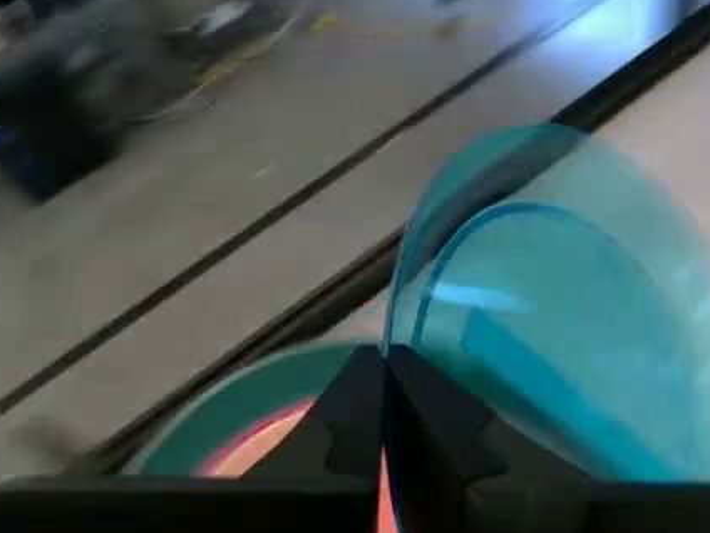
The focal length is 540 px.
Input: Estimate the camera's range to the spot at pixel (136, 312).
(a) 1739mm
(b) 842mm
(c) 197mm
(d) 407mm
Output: (a) 1739mm
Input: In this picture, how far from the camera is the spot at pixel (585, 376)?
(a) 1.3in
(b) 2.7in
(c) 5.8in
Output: (c) 5.8in
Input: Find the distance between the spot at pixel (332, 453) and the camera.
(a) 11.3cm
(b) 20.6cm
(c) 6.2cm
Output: (c) 6.2cm
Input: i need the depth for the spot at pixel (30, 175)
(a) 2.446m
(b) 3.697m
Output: (a) 2.446m
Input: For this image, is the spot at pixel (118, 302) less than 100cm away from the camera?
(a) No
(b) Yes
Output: (a) No
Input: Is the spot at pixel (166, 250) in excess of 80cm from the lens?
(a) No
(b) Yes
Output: (b) Yes
